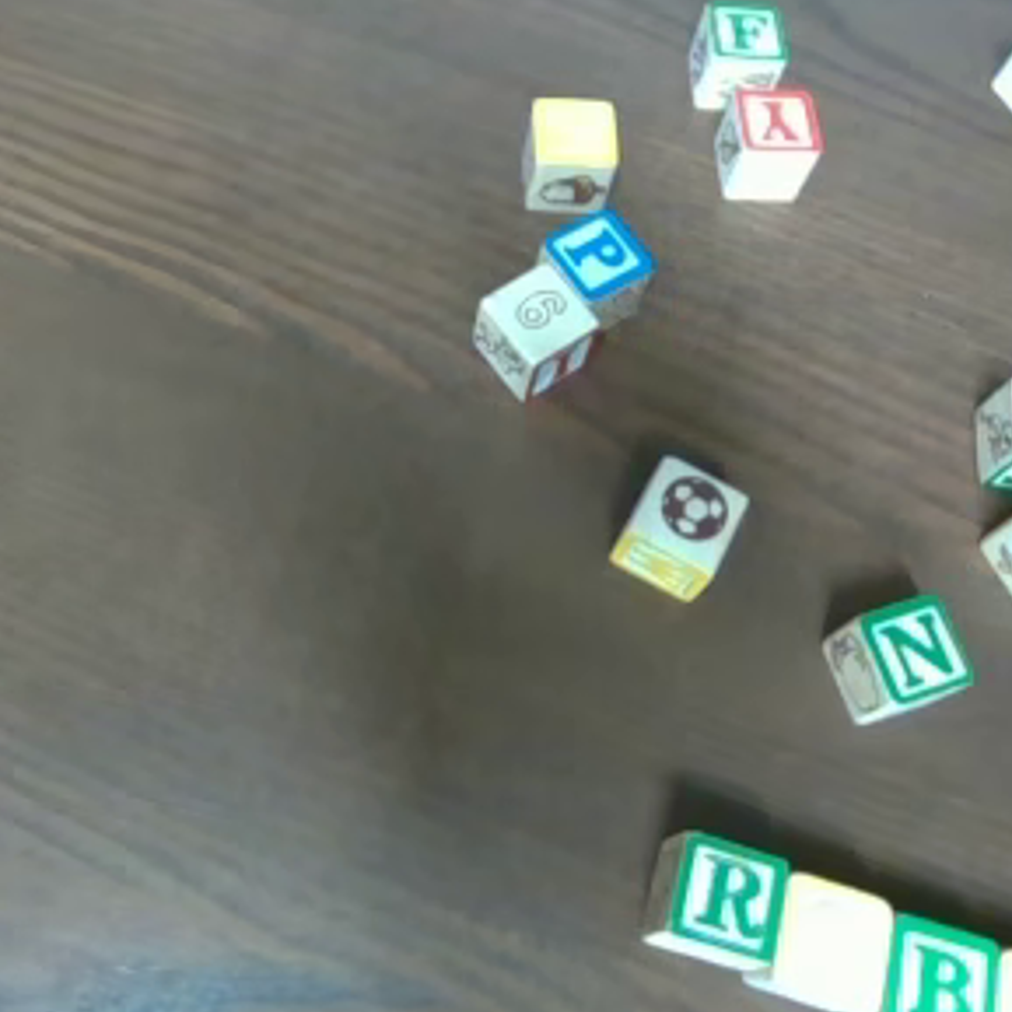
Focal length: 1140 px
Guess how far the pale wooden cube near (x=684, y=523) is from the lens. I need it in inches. 14
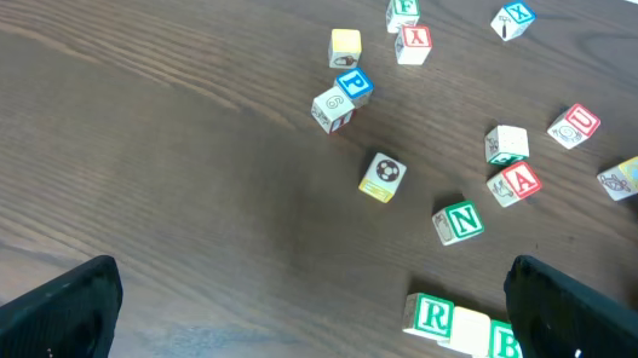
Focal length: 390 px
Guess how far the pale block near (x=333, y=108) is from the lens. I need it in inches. 15
